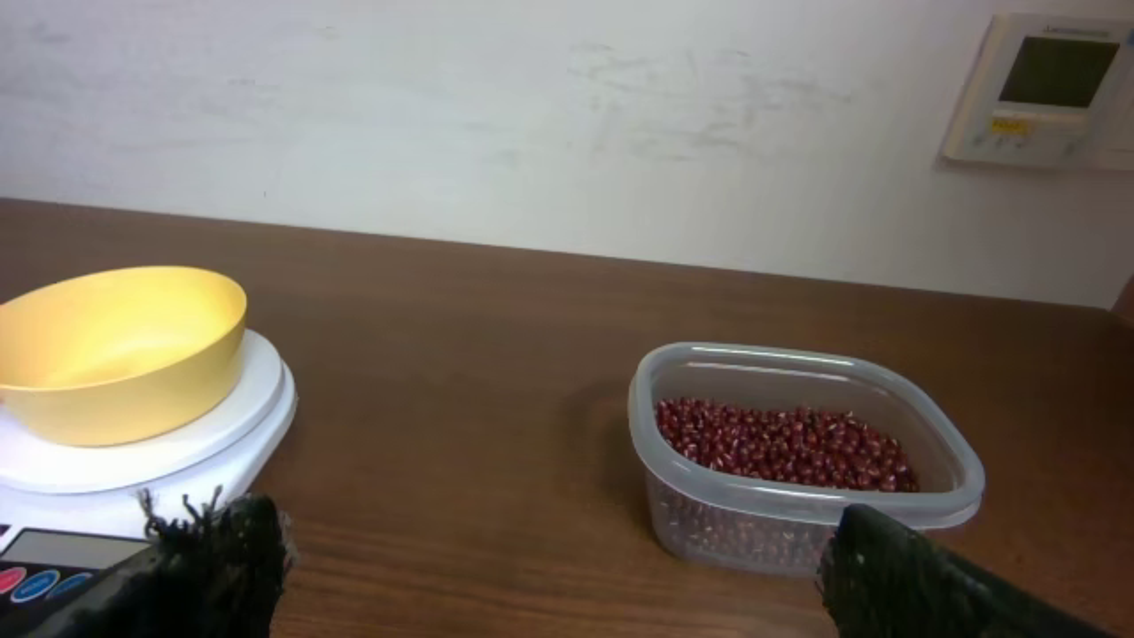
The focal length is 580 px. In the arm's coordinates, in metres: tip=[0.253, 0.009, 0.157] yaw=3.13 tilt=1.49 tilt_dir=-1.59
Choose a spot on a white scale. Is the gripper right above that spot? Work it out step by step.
White scale: at (179, 445)
Where the gripper would land: below the picture
Offset right in the picture ≈ -0.183 m
Offset up in the picture ≈ 0.150 m
Picture right, in the arm's axes = (cos(yaw), sin(yaw)) = (cos(3.13), sin(3.13)) = (-1.000, 0.012)
Picture up, in the arm's axes = (-sin(yaw), cos(yaw)) = (-0.012, -1.000)
Move = offset right × picture right + offset up × picture up = -0.183 × (-1.000, 0.012) + 0.150 × (-0.012, -1.000) = (0.181, -0.152) m
New position = tip + move = (0.253, 0.009) + (0.181, -0.152) = (0.434, -0.143) m
Distance to move = √(0.181² + (-0.152)²) = 0.236 m
Lined up (within 0.02 m)? 0.236 ≥ 0.02, so no
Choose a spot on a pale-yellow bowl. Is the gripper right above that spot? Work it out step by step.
Pale-yellow bowl: at (116, 346)
Where the gripper would land: below the picture
Offset right in the picture ≈ -0.256 m
Offset up in the picture ≈ 0.215 m
Picture right, in the arm's axes = (cos(yaw), sin(yaw)) = (cos(3.13), sin(3.13)) = (-1.000, 0.012)
Picture up, in the arm's axes = (-sin(yaw), cos(yaw)) = (-0.012, -1.000)
Move = offset right × picture right + offset up × picture up = -0.256 × (-1.000, 0.012) + 0.215 × (-0.012, -1.000) = (0.253, -0.218) m
New position = tip + move = (0.253, 0.009) + (0.253, -0.218) = (0.506, -0.209) m
Distance to move = √(0.253² + (-0.218)²) = 0.334 m
Lined up (within 0.02 m)? 0.334 ≥ 0.02, so no
